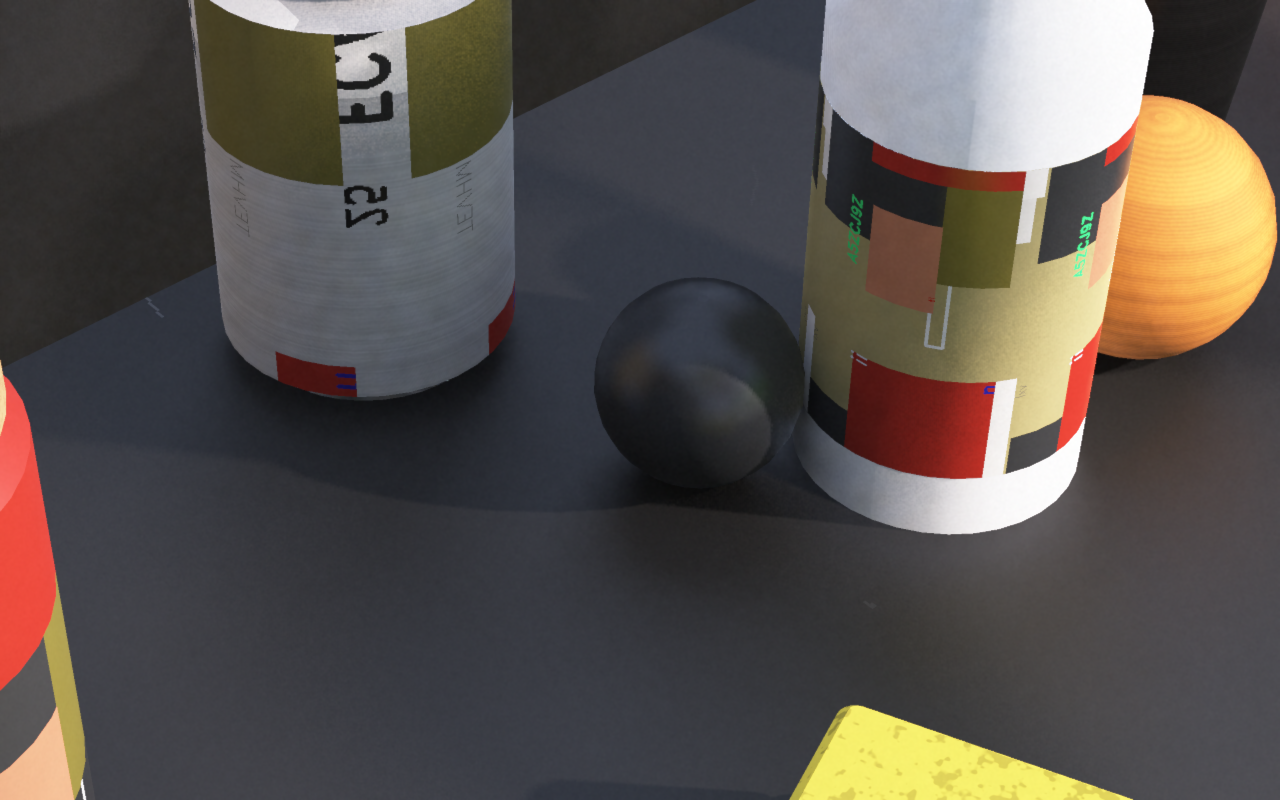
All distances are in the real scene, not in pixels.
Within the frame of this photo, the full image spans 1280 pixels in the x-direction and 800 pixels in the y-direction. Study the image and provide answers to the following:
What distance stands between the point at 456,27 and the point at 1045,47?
11.4 cm

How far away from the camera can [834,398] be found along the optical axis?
503 mm

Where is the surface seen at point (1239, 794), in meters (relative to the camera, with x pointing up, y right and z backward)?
(-0.072, 0.109, -0.458)

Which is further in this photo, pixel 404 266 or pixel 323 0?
pixel 404 266

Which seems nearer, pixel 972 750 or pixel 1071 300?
pixel 972 750

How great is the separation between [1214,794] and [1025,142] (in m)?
0.123

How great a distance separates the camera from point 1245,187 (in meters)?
0.524

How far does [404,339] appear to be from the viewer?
523 mm

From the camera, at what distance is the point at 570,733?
1.530 feet

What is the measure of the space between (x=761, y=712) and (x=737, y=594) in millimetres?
32

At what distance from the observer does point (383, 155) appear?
49.3 centimetres

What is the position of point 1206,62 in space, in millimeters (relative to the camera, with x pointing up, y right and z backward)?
(79, 132, -587)

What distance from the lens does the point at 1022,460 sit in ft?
1.646

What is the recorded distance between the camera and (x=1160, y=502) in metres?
0.519

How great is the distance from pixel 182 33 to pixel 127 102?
0.106 ft

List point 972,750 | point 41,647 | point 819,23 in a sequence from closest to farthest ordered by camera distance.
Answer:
point 41,647
point 972,750
point 819,23

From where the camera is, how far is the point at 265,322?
52.5 centimetres

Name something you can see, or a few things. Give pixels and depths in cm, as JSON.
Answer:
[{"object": "ball", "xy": [699, 382], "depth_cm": 49.1}]
